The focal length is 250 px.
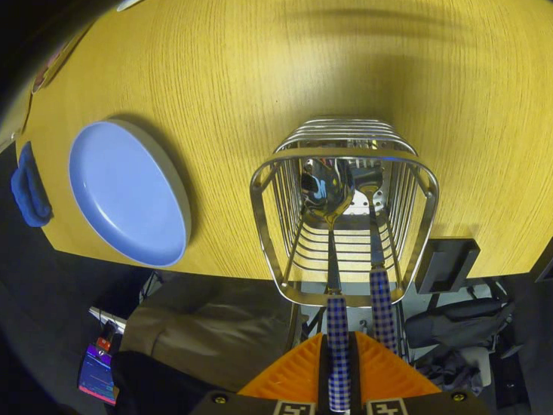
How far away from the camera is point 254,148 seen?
22.2 cm

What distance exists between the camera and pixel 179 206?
0.231 meters

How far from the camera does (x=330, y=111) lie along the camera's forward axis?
0.187m

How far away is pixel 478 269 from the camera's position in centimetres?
22.3

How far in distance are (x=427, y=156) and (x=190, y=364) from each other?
421 mm

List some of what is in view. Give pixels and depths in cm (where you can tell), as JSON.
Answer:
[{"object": "yellow wooden table", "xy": [455, 69], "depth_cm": 13.2}, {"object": "blue plate", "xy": [127, 192]}, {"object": "wire holder", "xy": [347, 219]}, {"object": "fork", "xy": [379, 289]}]

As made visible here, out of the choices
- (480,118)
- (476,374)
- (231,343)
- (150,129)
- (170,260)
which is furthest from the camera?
(476,374)

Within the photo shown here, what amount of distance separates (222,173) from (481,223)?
27.7 centimetres

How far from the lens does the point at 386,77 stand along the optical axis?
6.20 inches

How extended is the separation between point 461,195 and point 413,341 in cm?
83.0

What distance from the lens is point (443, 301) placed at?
0.886 metres

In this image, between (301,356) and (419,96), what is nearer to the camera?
(301,356)

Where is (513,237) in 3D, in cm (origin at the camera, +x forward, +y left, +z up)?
(18.7, -27.0, -3.0)

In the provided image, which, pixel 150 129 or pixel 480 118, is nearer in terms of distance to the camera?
pixel 480 118

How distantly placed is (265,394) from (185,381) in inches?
11.62

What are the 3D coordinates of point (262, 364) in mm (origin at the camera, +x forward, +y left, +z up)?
(309, 39, -271)

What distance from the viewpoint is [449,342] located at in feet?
1.911

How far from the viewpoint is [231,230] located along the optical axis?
28.4 cm
